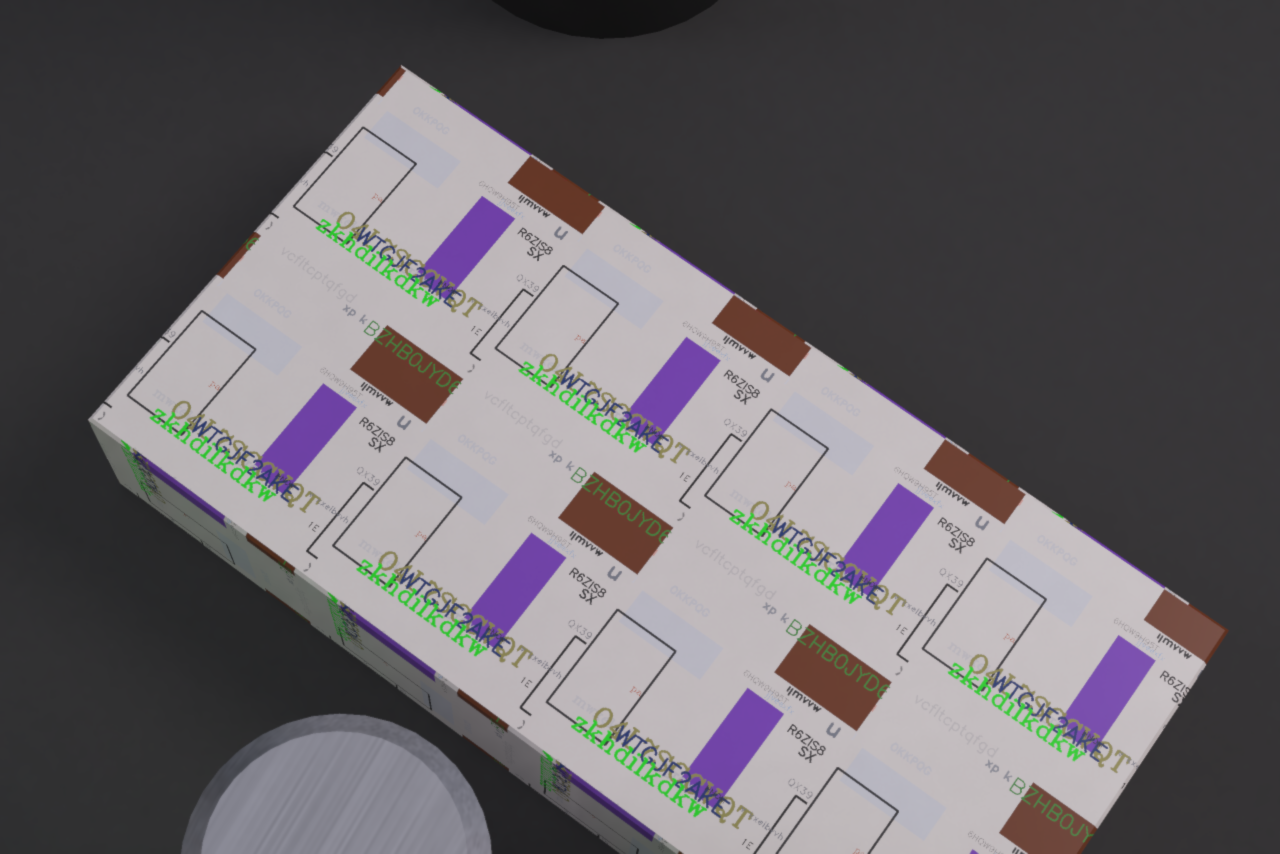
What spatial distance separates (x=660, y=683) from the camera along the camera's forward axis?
50.6 centimetres

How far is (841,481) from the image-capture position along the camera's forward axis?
0.523m

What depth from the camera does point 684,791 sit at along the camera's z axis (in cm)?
49.8

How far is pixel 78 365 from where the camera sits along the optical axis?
1.877ft

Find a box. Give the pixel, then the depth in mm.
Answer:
[637,522], 518 mm

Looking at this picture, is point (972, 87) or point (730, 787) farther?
point (972, 87)

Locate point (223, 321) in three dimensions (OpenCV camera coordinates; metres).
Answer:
(-0.093, -0.024, 0.530)

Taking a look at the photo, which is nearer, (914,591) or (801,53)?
(914,591)

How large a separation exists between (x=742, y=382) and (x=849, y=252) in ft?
0.248

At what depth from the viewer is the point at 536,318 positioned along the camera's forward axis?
1.750 feet

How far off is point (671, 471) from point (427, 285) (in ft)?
0.230

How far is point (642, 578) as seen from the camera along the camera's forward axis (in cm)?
51.3

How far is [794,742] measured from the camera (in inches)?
19.78

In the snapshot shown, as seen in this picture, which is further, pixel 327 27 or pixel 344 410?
pixel 327 27

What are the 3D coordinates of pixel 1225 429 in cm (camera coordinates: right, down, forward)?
(14.3, 0.1, 57.9)

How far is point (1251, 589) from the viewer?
565 millimetres

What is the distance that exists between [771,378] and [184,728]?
0.156 meters

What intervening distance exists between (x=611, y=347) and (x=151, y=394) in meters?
0.102
